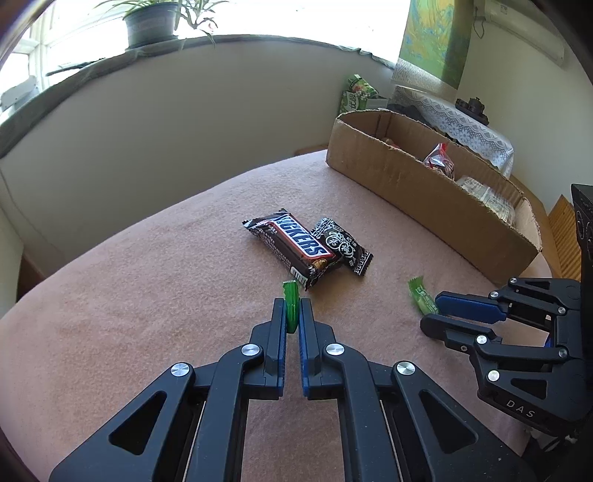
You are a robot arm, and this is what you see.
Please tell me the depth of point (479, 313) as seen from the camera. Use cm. 11.7cm
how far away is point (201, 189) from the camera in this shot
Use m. 0.638m
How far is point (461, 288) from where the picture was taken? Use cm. 16.0cm
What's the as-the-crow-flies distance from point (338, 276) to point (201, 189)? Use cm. 60.0cm
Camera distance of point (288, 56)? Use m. 0.507m
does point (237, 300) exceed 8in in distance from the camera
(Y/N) N
